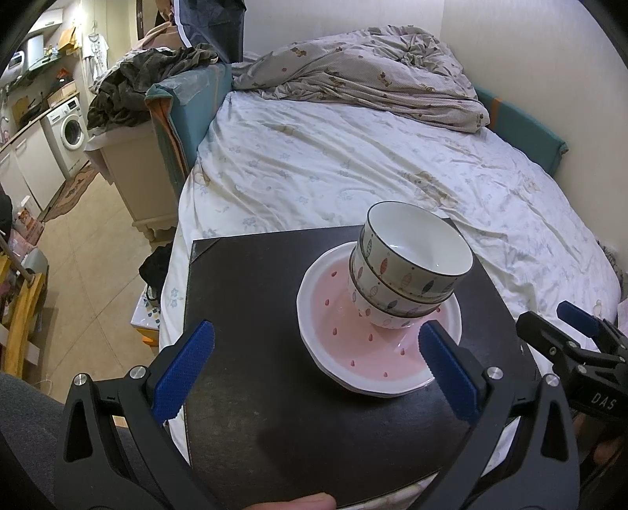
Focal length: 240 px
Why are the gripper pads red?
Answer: They're blue, not red.
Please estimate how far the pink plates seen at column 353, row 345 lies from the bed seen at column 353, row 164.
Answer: About 16.5 inches
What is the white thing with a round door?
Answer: It is a washing machine.
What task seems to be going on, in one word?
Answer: Stacking
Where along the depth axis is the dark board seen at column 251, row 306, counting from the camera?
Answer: About 11.5 inches
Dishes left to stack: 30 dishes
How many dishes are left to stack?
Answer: There are 30 dishes left to stack.
